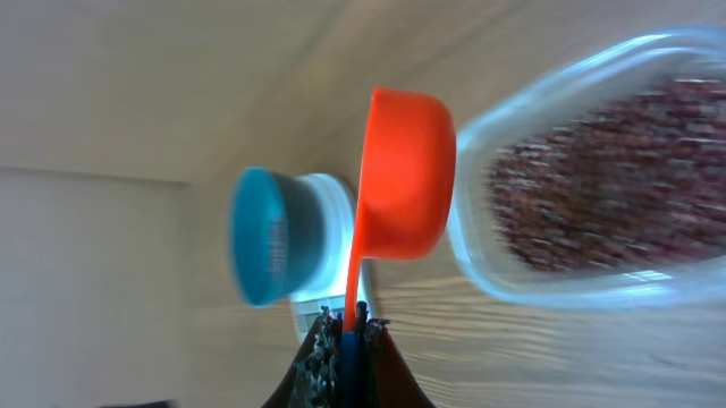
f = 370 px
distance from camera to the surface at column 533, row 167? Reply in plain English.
Roughly 24.3 centimeters.
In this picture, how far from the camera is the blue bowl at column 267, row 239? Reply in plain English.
51.9 centimeters.
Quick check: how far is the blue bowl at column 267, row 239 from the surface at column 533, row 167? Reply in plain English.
They're about 37.7 centimeters apart.
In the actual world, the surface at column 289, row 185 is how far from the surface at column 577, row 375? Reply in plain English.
Just about 31.1 centimeters.
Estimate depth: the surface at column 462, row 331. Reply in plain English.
I'd say 32.2 centimeters.
